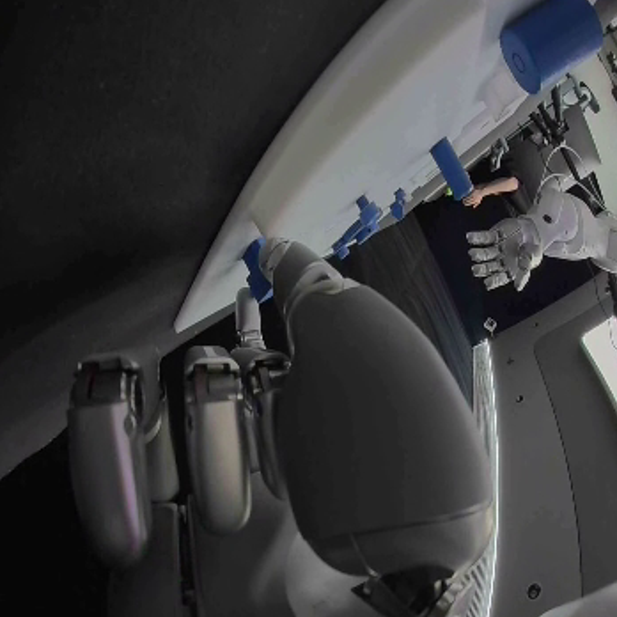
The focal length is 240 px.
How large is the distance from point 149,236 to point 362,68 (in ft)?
0.294

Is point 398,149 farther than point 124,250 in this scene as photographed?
Yes

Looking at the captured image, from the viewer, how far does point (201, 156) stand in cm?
6.8

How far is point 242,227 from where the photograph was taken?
0.112 meters

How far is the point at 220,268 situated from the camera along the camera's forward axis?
136mm

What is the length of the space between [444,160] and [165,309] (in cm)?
20.6

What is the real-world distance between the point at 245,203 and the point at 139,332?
0.101m

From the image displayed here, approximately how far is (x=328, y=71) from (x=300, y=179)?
1.33 inches

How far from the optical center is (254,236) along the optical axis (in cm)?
12.9

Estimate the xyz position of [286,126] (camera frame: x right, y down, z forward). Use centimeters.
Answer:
(-0.8, -5.6, 8.2)

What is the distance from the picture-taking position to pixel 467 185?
139mm

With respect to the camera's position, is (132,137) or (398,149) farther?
(398,149)

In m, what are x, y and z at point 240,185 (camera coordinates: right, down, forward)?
(-0.029, -0.043, 0.096)

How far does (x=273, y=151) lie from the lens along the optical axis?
0.087m

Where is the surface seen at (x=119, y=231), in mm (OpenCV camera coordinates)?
(-63, -21, 64)

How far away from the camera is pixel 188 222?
9.1 centimetres

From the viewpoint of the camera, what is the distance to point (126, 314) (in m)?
0.105

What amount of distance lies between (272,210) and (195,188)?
32mm

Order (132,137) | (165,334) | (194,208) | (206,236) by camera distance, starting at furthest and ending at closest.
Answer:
(165,334) > (206,236) > (194,208) > (132,137)

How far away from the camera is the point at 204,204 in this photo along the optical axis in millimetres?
90

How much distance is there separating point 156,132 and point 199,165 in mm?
22

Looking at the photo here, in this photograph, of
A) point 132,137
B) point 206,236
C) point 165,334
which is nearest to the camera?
point 132,137
